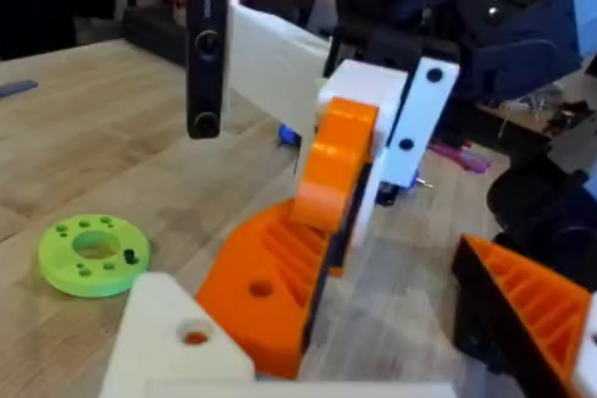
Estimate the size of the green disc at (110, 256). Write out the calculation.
True span: about 8.5 cm
Endpoints: (38, 256), (149, 256)
Span in the image = 149 - 38 = 111 px
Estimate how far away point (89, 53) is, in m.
0.77
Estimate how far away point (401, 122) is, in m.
0.23
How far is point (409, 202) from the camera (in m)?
0.61
